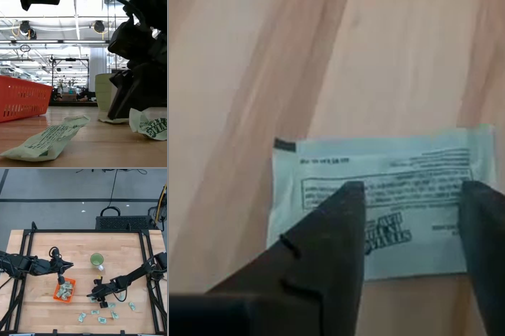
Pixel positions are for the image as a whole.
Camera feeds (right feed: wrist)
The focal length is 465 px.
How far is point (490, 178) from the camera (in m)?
0.10
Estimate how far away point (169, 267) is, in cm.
9.8
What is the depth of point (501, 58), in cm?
10.9
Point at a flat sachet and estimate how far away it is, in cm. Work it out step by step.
Location: (386, 204)
Endpoints: (376, 138), (386, 277)
Span in the image = sqrt((386 - 376)**2 + (277 - 138)**2) = 139 px
Actual span ~ 3.0 cm
Distance from the camera = focal length * actual span / span in the image = 465 * 3.0 / 139 = 10.0 cm
